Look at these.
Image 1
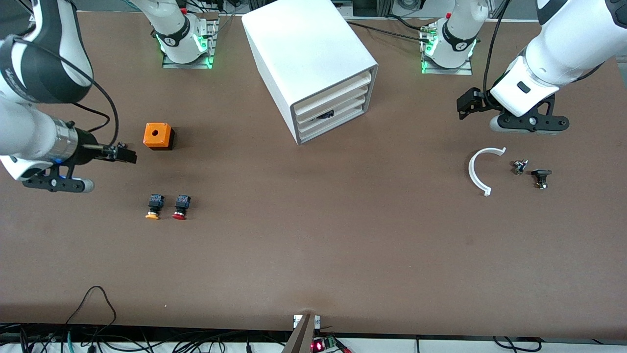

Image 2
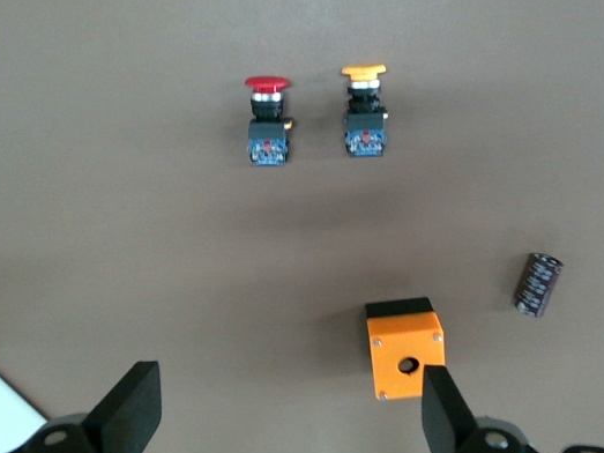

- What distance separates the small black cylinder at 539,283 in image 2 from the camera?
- 17.6 inches
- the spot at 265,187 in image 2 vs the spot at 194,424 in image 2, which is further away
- The spot at 194,424 in image 2
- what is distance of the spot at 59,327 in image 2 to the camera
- 20.7 inches
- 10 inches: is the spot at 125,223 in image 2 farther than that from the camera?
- Yes
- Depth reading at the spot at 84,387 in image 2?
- 21.9 inches
